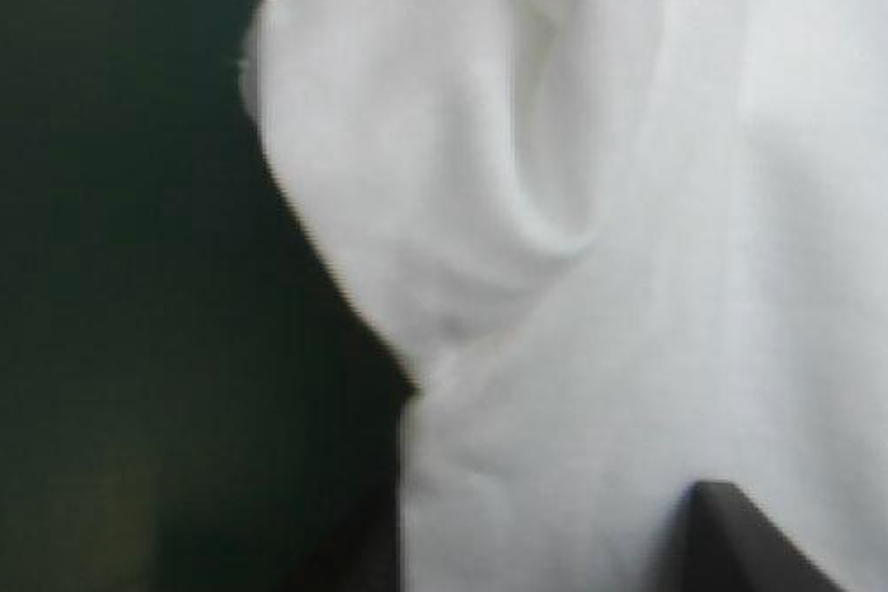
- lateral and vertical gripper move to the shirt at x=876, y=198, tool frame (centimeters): right 4.7 and up 4.2
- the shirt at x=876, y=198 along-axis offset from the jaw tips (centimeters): 2.6
